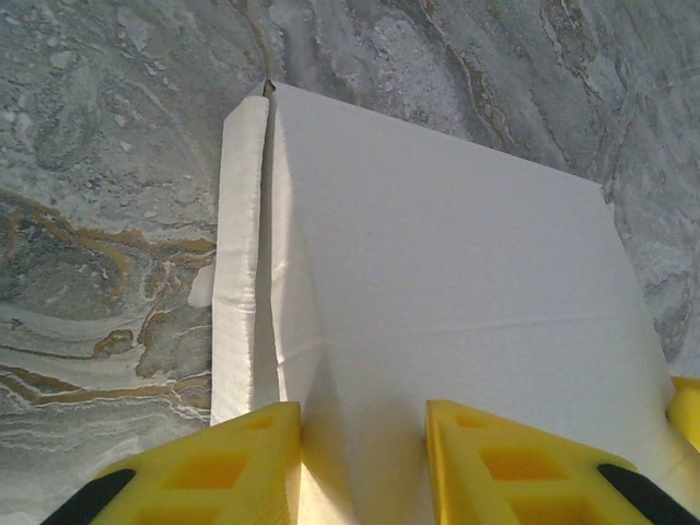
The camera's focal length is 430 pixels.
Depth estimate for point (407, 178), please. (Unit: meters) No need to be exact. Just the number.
0.13
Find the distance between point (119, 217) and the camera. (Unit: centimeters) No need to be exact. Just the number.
12
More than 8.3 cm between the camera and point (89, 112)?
Yes
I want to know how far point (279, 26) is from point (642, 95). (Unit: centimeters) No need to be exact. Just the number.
31
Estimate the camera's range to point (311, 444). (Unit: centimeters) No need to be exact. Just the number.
9
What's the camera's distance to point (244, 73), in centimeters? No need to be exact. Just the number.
14
